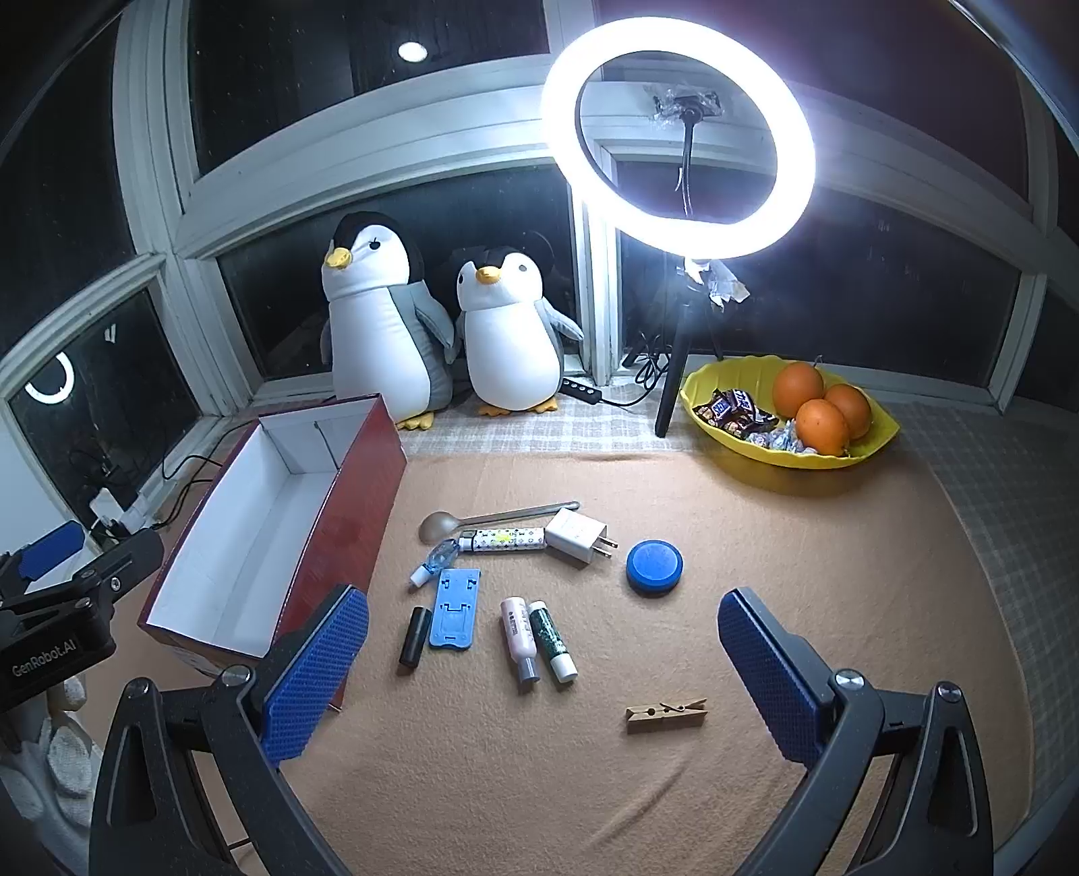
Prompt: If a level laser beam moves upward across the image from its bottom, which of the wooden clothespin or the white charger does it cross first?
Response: the wooden clothespin

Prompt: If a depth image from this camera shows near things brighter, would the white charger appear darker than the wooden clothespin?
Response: yes

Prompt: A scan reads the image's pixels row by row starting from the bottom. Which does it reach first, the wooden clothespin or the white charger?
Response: the wooden clothespin

